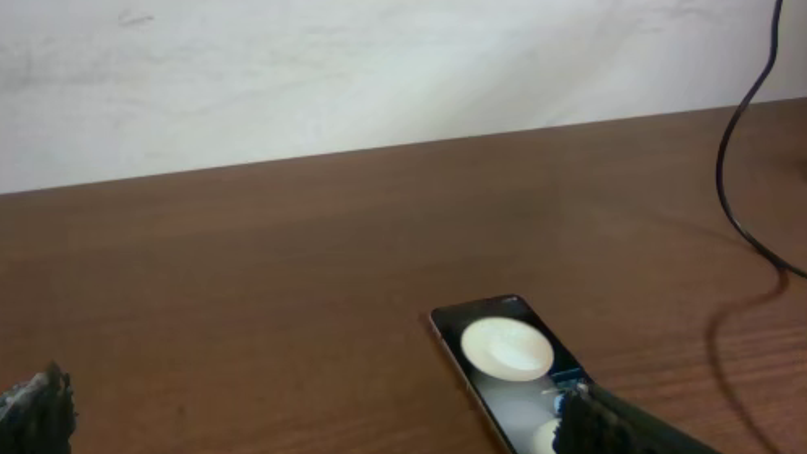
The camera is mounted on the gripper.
gripper to the phone located at (522, 370): go left or go right?
right
Does the TCP fall short of the phone located at (522, 370) after 30cm along its heading? Reply YES or NO.
NO
